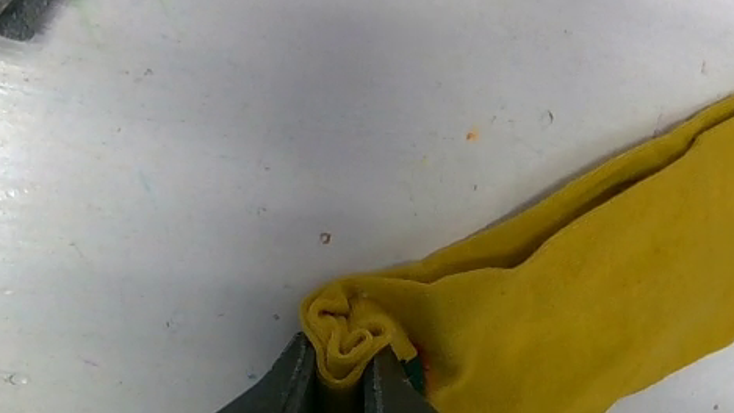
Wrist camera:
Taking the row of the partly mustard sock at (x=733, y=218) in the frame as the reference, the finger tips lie below it.
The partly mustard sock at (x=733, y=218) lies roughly 12.9 centimetres from the fingertips.
